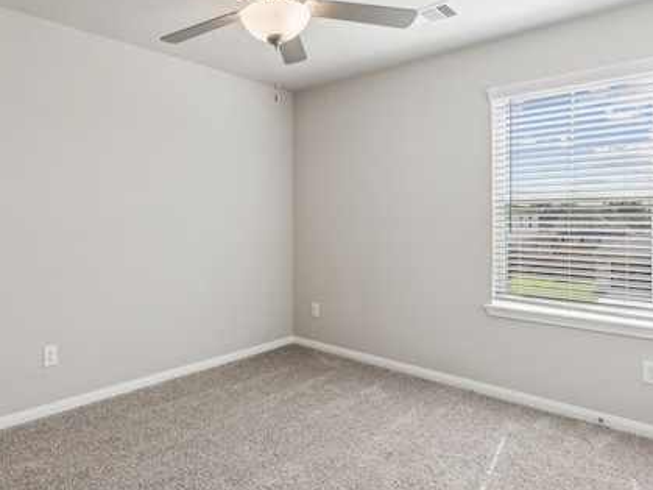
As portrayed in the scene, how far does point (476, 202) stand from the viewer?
3.57 metres

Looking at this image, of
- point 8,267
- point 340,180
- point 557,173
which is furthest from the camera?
point 340,180

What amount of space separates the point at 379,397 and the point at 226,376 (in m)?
1.11

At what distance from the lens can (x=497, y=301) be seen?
3.54 meters

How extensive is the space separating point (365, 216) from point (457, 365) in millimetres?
1295

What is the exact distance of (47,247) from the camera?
283 cm

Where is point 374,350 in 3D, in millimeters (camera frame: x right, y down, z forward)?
(366, 831, 4139)

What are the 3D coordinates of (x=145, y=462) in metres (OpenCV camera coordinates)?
(-0.88, 1.06, 2.41)

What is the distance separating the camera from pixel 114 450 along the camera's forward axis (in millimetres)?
2514

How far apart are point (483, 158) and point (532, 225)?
53cm

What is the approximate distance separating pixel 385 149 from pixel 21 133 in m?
2.57

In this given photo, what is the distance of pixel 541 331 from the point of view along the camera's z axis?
3.34 m

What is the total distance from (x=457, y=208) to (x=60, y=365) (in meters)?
2.82

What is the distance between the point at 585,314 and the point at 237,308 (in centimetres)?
243

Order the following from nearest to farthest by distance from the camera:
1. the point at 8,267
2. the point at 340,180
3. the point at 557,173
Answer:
the point at 8,267
the point at 557,173
the point at 340,180

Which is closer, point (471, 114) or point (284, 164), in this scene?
point (471, 114)

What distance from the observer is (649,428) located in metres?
3.02

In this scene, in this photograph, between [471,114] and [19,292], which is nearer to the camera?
[19,292]

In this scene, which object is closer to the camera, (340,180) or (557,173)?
(557,173)

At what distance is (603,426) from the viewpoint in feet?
10.2

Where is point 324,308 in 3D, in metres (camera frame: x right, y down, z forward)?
(-0.03, 0.54, 4.44)

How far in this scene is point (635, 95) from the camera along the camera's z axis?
2.95m

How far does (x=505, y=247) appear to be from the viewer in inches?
138
